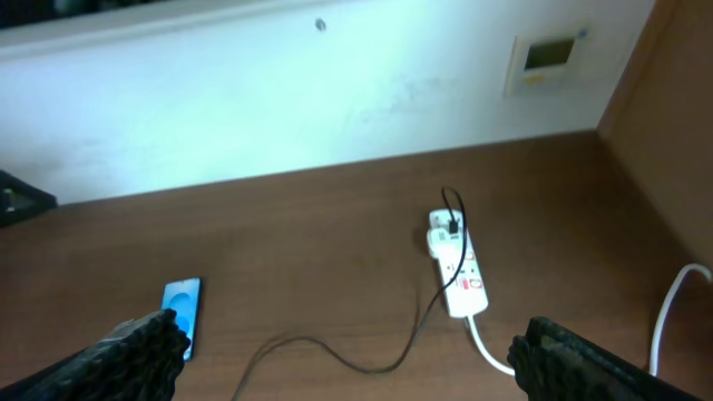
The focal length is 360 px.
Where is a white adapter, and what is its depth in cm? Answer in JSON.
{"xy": [466, 300], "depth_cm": 59.8}
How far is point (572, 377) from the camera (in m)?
0.074
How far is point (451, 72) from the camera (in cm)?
69.6
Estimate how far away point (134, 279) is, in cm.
73.7
